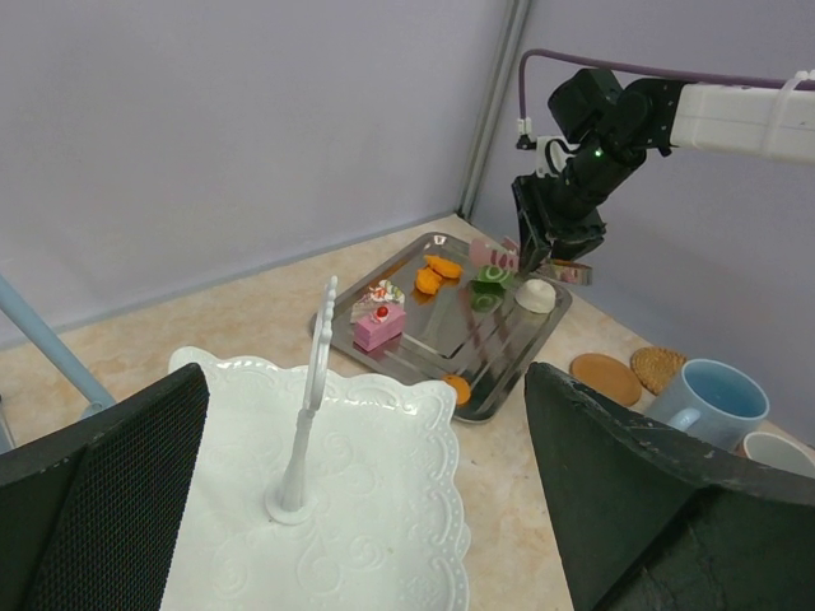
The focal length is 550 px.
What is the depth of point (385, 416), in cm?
27.9
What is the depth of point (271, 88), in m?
0.67
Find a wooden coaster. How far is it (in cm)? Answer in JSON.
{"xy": [597, 369], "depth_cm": 71.5}
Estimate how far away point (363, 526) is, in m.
0.23
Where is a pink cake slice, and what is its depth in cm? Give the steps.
Pixel: (377, 327)
Endpoints: (354, 341), (404, 311)
Apparent size = √((404 − 354)² + (341 − 311)²) = 58 px
Real size ≈ 7.3 cm
Distance = focal length × real size / apparent size = 550 × 7.3 / 58 = 69.2 cm
